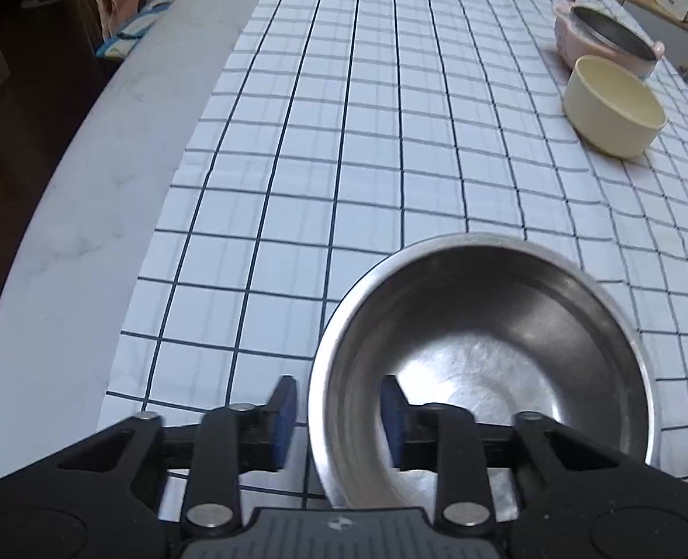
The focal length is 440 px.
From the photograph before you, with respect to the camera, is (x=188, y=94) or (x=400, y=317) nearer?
(x=400, y=317)

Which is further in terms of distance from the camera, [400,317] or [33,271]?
[33,271]

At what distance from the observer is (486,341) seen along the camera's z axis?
22.8 centimetres

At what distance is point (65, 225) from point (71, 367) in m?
0.111

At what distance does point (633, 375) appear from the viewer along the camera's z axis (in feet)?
0.643

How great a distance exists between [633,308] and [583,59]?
0.835ft

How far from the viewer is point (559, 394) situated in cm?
21.6

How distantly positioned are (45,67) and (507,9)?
2001 millimetres

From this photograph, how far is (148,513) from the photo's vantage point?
0.056 metres

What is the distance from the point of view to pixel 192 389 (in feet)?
0.741

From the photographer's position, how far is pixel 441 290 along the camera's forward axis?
0.214 metres

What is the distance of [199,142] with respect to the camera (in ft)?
1.038

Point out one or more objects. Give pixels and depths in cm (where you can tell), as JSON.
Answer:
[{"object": "steel bowl", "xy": [484, 353], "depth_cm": 22.6}, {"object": "cream bowl", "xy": [614, 107]}, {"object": "steel insert", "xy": [606, 38]}]

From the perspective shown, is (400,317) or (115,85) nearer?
(400,317)

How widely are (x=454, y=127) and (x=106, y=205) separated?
28.5 cm

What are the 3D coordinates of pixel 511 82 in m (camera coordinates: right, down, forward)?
(0.174, -0.204, 0.399)

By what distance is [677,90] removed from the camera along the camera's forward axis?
477 mm

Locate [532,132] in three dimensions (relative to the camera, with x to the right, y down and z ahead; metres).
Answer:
(0.173, -0.135, 0.361)
